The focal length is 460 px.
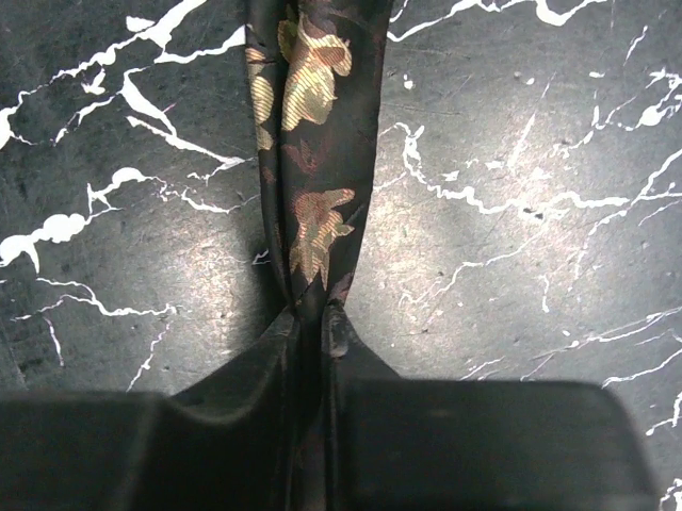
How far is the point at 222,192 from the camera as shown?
145mm

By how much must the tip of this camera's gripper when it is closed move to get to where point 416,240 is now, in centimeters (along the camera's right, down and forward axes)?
(3.4, -2.4, 0.3)

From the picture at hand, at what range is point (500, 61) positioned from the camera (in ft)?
0.478

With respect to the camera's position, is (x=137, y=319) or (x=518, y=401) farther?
(x=137, y=319)

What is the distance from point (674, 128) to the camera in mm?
153

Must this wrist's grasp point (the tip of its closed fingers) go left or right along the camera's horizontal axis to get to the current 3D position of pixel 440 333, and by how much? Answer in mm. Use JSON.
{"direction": "right", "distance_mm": 44}

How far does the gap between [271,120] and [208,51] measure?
0.094ft

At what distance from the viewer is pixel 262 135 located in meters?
0.138

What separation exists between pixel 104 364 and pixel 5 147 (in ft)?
0.243

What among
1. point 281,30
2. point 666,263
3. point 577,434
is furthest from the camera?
point 666,263

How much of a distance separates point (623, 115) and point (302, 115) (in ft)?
0.348

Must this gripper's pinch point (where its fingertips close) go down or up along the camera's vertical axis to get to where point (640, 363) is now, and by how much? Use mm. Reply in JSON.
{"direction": "down", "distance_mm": 20}

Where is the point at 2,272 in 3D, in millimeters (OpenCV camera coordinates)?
(-107, 5, 143)

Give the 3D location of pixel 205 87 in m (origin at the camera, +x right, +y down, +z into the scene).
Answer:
(-0.041, -0.051, 0.140)

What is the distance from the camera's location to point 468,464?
31 millimetres

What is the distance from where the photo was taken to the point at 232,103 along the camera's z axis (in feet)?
0.463

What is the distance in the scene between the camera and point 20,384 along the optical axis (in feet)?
0.490

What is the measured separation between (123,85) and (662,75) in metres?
0.171

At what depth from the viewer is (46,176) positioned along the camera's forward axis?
5.52 inches

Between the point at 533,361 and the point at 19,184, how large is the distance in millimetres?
178

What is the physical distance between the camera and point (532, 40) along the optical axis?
0.145 metres

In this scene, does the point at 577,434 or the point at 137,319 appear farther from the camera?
the point at 137,319

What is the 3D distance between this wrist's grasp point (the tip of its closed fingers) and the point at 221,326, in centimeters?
3.0

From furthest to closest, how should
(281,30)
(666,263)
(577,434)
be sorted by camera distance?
1. (666,263)
2. (281,30)
3. (577,434)

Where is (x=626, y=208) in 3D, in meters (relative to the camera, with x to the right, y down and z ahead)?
(0.096, -0.016, 0.156)

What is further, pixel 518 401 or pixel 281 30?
pixel 281 30
